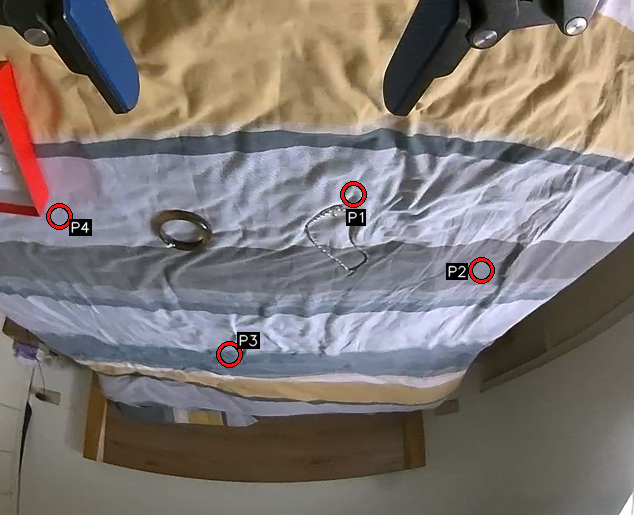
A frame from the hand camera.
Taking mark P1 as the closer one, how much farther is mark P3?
0.615 metres
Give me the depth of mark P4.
0.399 metres
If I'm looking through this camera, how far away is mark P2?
0.608 metres
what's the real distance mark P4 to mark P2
0.703 metres
